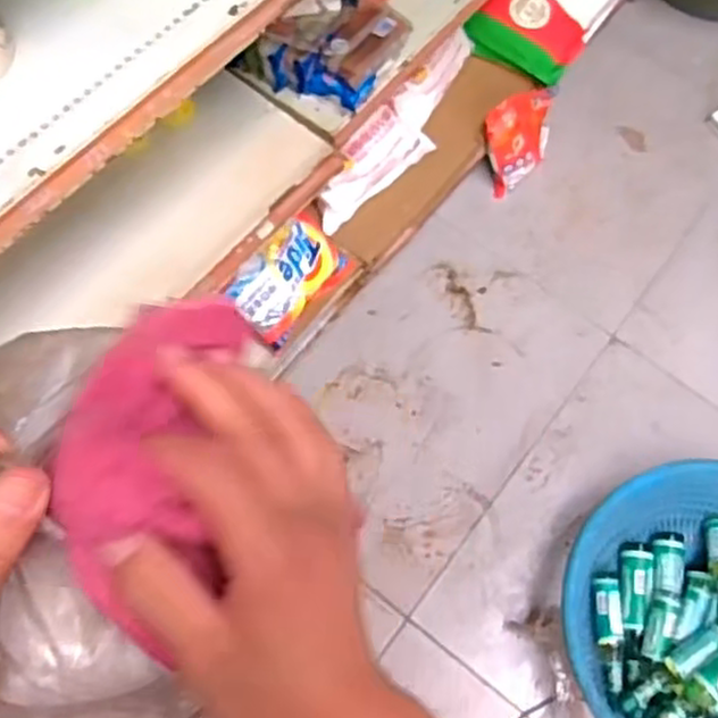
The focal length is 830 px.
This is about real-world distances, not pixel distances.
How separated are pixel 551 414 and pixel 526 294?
21.9cm

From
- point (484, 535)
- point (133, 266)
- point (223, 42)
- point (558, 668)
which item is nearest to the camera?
point (223, 42)

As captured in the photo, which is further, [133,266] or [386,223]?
[386,223]

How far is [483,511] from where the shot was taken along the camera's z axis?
134.3 centimetres

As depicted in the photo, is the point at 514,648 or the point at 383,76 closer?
the point at 383,76

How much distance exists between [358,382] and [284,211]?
42.5 centimetres

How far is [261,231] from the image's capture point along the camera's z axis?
41.86 inches

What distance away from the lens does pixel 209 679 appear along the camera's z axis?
0.297 m

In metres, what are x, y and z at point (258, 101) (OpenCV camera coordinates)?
(-0.133, -0.345, 1.112)

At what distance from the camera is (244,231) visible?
1.058 m

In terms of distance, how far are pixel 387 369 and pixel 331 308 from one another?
6.01 inches

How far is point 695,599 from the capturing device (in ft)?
3.901

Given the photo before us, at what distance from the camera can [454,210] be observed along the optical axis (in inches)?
58.89

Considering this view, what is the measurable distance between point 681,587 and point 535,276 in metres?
0.568

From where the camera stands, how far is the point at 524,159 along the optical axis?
147.2 centimetres

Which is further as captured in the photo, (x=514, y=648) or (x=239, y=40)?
(x=514, y=648)

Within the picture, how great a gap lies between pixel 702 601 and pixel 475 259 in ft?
2.188

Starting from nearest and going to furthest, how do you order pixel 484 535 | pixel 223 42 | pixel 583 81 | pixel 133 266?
pixel 223 42, pixel 133 266, pixel 484 535, pixel 583 81

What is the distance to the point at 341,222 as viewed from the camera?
139.1 cm

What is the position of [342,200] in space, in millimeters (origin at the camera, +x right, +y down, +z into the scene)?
(-26, -266, 1383)

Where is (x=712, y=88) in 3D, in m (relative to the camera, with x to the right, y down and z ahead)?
(0.709, -0.544, 1.571)

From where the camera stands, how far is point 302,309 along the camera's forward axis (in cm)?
129.2

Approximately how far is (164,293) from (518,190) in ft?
2.479
